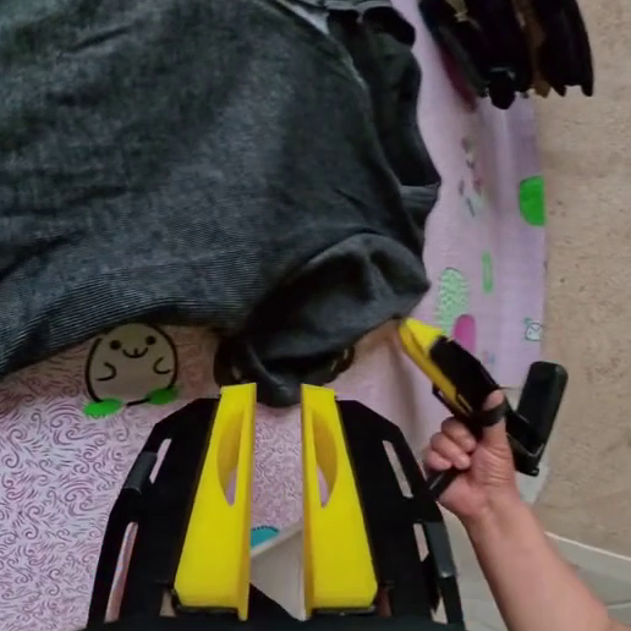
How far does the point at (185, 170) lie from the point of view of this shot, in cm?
Somewhere near 17.6cm.
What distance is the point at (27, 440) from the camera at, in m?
Depth: 0.118m.
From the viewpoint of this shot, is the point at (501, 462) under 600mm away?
Yes.
